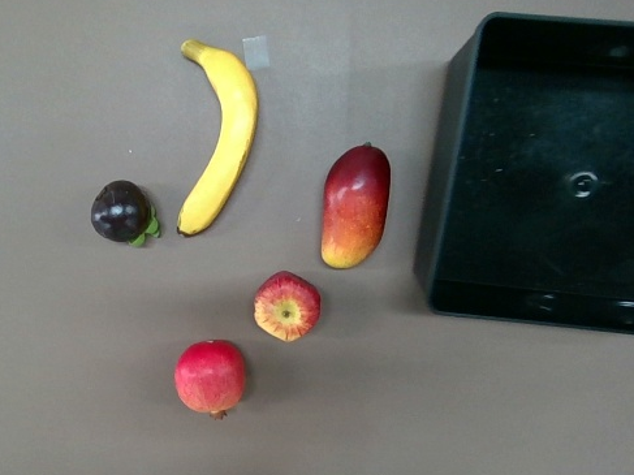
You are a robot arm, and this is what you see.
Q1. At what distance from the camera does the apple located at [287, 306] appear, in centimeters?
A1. 50.7

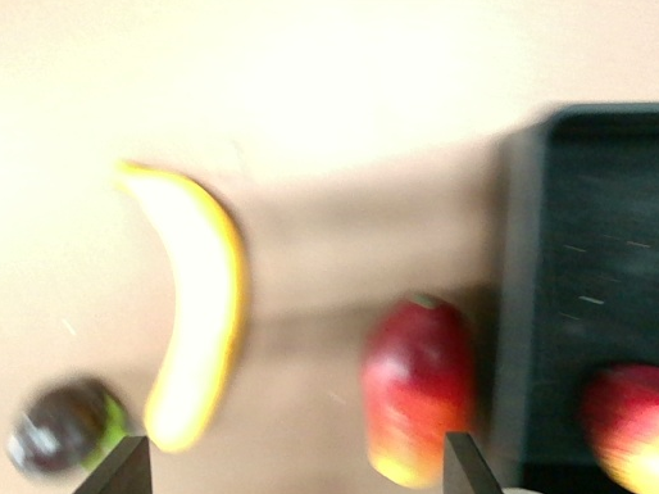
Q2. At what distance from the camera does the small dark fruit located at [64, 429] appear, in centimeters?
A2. 31.1

